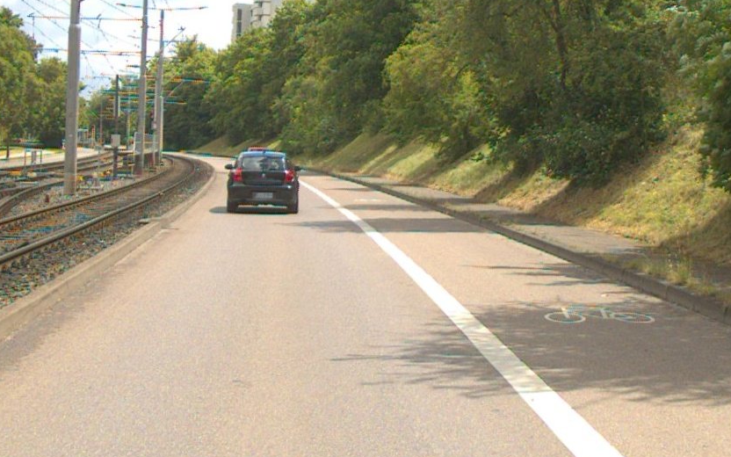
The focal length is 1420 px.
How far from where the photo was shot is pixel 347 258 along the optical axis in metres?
20.2

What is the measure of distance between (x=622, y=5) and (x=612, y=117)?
235cm

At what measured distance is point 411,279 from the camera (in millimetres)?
17340

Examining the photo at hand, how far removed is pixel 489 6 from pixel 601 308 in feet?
55.4

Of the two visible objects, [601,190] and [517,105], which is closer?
[601,190]

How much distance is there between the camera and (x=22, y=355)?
1049 centimetres

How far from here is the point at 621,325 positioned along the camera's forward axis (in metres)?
12.9

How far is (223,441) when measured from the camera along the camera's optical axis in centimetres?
761

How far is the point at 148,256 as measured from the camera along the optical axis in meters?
20.1

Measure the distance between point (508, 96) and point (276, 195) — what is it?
28.6ft

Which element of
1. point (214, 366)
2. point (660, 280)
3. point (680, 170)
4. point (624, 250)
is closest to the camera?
point (214, 366)

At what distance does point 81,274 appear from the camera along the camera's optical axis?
15.4 meters

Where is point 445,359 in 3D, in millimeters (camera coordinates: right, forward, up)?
(602, 10772, -932)

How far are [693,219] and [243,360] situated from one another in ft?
43.5

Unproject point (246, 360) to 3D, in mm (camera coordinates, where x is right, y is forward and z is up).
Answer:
(-892, 10684, -944)

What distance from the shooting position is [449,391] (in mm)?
9292

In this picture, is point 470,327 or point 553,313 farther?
point 553,313

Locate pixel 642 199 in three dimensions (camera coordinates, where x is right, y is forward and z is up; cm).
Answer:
(507, 2607, 50)

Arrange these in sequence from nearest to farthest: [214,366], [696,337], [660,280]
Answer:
[214,366] < [696,337] < [660,280]

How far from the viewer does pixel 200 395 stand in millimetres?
9052

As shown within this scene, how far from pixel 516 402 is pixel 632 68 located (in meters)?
20.7

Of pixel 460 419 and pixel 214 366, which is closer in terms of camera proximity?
pixel 460 419

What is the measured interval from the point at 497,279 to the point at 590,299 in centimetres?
250
